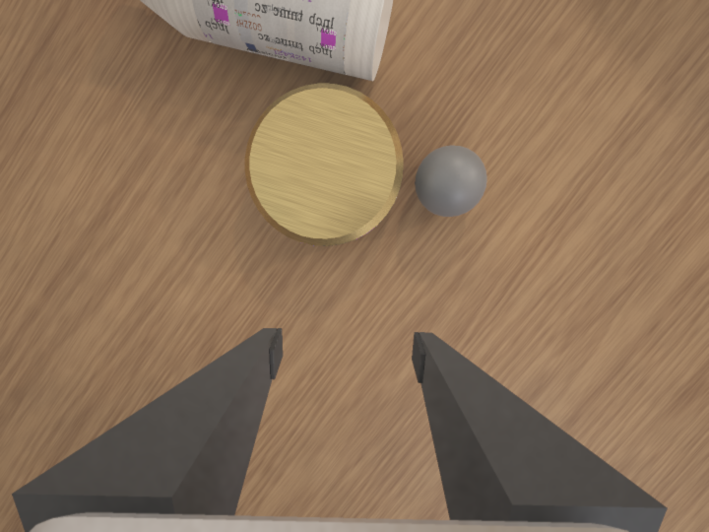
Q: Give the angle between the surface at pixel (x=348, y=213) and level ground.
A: 0 deg
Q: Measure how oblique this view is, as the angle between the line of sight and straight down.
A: 6 deg
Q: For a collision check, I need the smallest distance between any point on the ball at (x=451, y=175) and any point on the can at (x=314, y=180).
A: 8 millimetres
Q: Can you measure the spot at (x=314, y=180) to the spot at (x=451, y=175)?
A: 70 millimetres
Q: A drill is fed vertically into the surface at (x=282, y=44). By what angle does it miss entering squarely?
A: 71 deg
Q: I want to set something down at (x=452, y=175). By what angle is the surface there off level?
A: 8 deg
